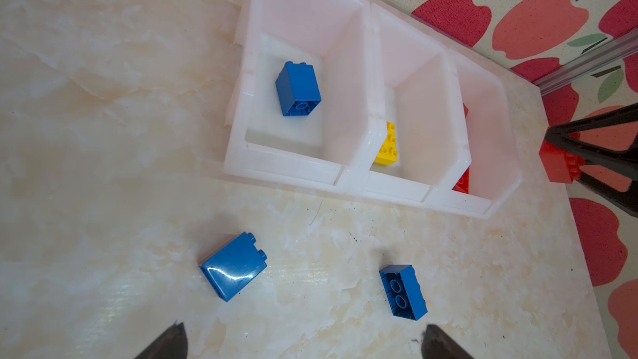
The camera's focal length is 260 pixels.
[request] From the camera's angle, does the blue lego at (233, 267) head right if it's pushed away from the blue brick at (397, 275)? Return JSON.
[reply] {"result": "no"}
[request] A tray lid slides in from the camera's right side. Which is hidden last: the blue lego at (233, 267) or the yellow lego at (387, 156)? Return JSON.
[reply] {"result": "the blue lego"}
[request] If they were exactly equal in size, which would fill more of the frame: the yellow lego at (387, 156) or the blue lego at (233, 267)? Return JSON.
[reply] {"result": "the blue lego"}
[request] Suppose a sound pulse were emitted from the camera. Which would it hit sooner, the yellow lego at (387, 156) or the blue lego at (233, 267)? Return JSON.
[reply] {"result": "the blue lego"}
